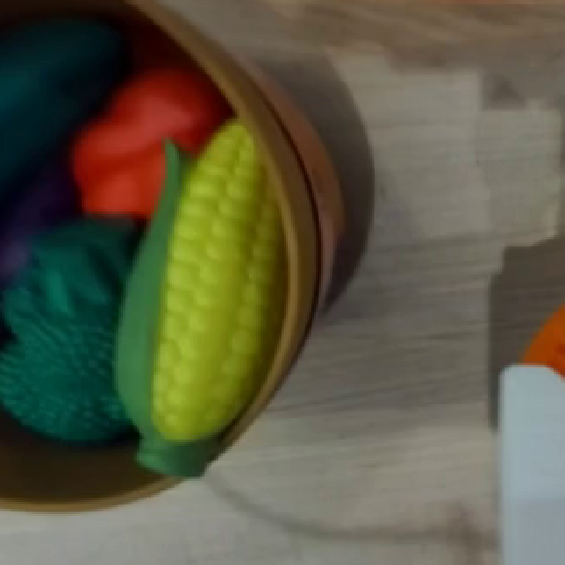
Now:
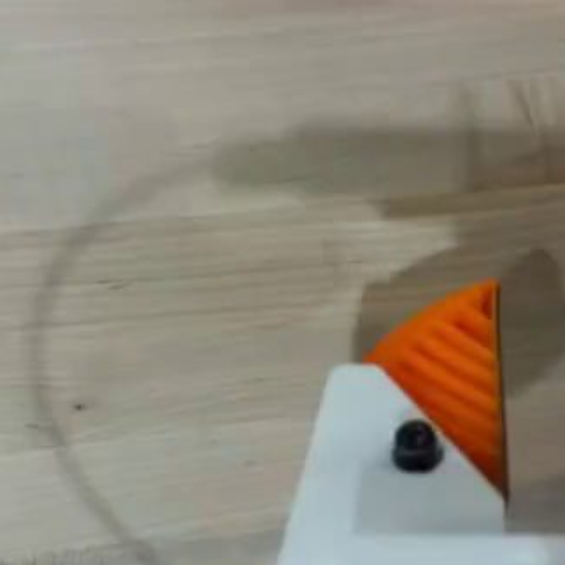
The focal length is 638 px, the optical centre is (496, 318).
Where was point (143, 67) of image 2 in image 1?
[169, 561]
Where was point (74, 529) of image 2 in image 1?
out of view
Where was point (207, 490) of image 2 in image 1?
out of view
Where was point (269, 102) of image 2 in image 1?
out of view
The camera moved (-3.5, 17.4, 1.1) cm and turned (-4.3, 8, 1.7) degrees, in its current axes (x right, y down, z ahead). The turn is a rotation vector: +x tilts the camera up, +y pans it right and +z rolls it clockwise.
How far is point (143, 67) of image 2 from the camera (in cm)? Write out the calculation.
In image 1: (169, 561)
Lens distortion: small
Without the rotation = (169, 561) rotated by (4.3, -8, -1.7) degrees = (66, 537)
Parallax in y = 537 - 67 = 470 px
Pixels from centre = 537 - 318 = 219 px
Depth = (focal length × move down - pixels from centre × move ahead) / parallax = (638 × 17.4 - 219 × 1.1) / 470 = (11101.2 - 240.9) / 470 = 10860.3 / 470 = 23.1 cm
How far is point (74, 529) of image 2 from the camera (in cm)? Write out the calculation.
In image 1: out of view, so can't triangulate
Estimated depth ≈ 26.7 cm
